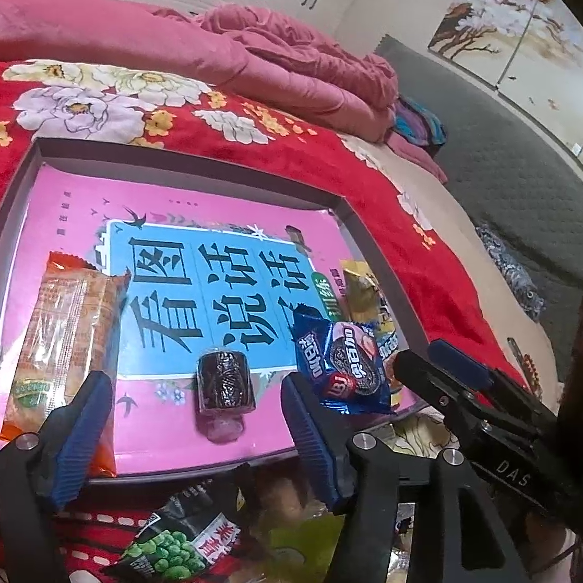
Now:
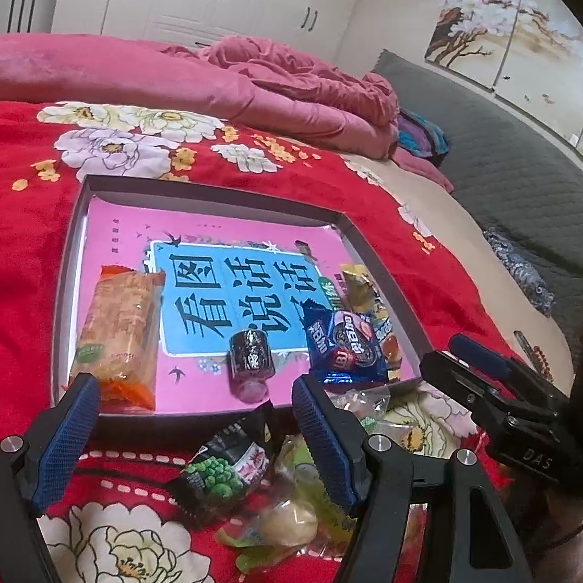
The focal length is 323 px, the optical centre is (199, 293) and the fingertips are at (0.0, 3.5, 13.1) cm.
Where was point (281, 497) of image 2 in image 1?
[254, 572]
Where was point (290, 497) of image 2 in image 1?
[265, 574]
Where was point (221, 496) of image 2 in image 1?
[176, 578]
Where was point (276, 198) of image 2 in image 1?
[265, 174]
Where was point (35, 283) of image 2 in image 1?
out of view
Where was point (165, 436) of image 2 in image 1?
[107, 493]
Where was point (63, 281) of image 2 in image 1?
out of view
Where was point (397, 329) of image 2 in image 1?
[402, 344]
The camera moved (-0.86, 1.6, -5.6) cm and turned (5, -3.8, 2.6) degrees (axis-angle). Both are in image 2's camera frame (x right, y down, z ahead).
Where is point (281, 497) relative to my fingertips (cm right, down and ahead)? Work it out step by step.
In image 1: (254, 572)
Lens distortion: too large to triangulate
Depth by eye ≈ 13.9 cm
Right of the camera ≈ 4.2 cm
Down from the camera ≈ 10.5 cm
Offset = (right, down, depth) - fingertips = (4.2, 10.5, 13.9) - (0.0, 3.5, 13.1) = (4.2, 7.0, 0.8) cm
Between the fingers? no
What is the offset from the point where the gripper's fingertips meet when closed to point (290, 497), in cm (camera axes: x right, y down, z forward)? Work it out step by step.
In image 1: (265, 574)
Lens distortion: too large to triangulate
Depth by eye ≈ 13.7 cm
Right of the camera ≈ 4.6 cm
Down from the camera ≈ 10.4 cm
Offset = (right, down, depth) - fingertips = (4.6, 10.4, 13.7) - (0.0, 3.5, 13.1) = (4.6, 6.9, 0.6) cm
Between the fingers? no
